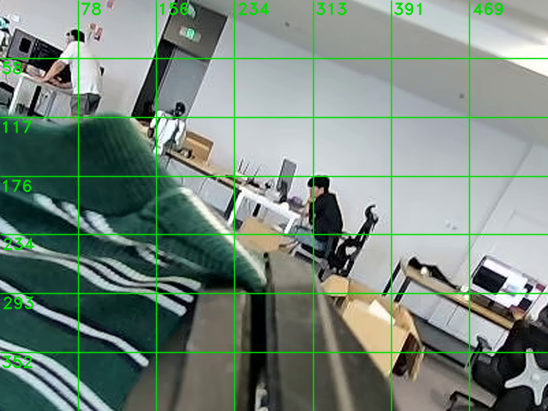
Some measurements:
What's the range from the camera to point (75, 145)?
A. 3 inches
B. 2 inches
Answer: A.
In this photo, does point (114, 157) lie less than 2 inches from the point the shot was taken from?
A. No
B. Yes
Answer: A.
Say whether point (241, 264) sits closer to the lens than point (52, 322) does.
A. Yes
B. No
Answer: A.
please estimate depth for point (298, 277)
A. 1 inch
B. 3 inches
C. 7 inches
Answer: B.
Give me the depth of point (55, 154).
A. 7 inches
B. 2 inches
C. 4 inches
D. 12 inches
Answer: C.
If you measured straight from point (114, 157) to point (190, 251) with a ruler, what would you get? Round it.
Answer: 1 inch
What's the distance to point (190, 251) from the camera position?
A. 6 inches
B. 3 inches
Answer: B.
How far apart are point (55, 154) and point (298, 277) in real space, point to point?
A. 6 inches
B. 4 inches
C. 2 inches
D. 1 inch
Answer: C.
